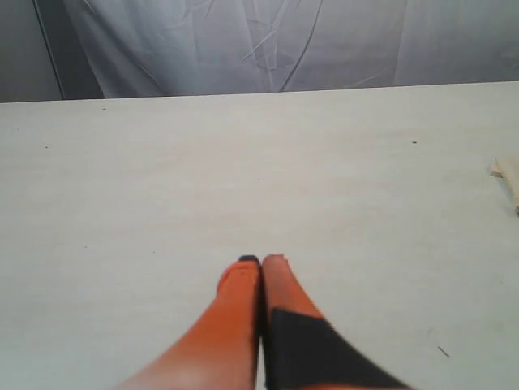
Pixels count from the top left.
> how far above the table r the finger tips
7 in
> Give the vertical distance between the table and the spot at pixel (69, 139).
0 in
